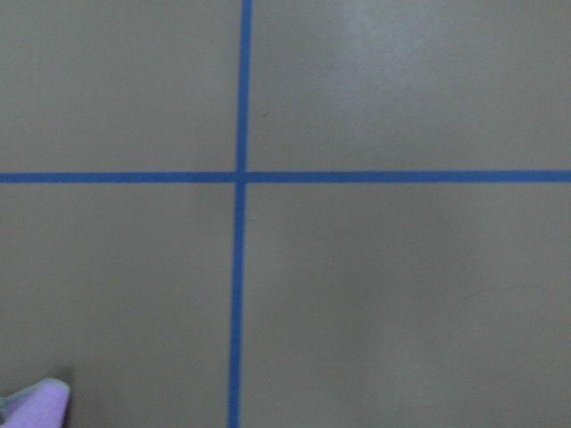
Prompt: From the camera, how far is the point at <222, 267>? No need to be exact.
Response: 36 cm.

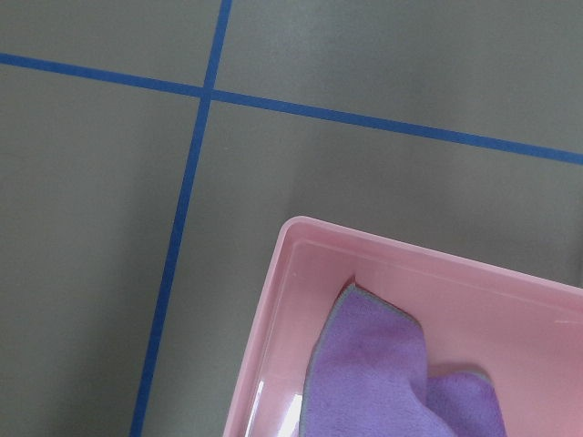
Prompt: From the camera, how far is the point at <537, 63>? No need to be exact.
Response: 40 cm.

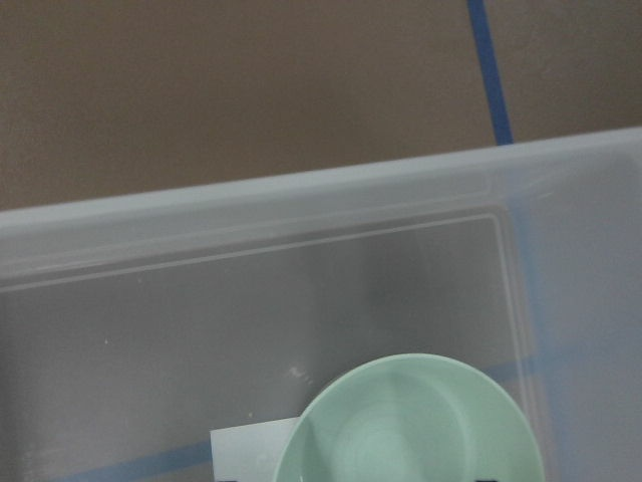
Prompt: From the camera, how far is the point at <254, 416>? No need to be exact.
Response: 23 cm.

